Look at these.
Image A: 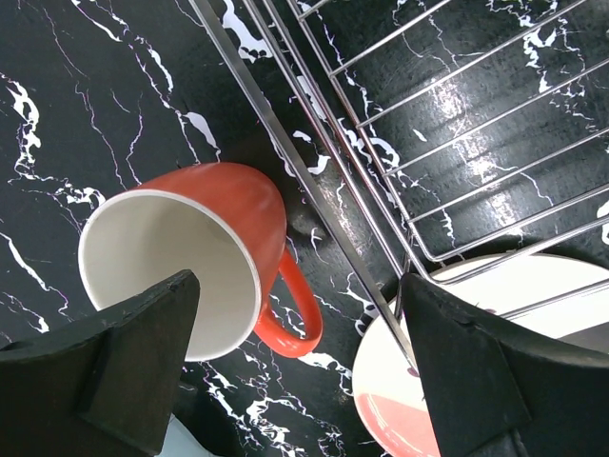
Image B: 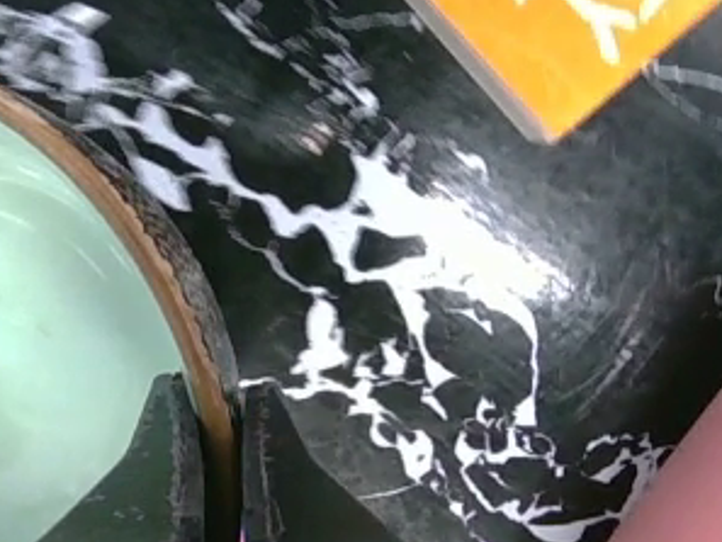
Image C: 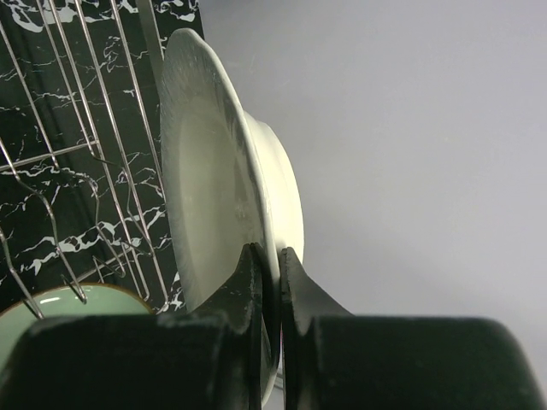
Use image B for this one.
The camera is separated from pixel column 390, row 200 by 22 cm.
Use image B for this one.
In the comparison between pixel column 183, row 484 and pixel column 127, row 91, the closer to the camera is pixel column 183, row 484.
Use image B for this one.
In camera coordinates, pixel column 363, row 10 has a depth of 22 cm.
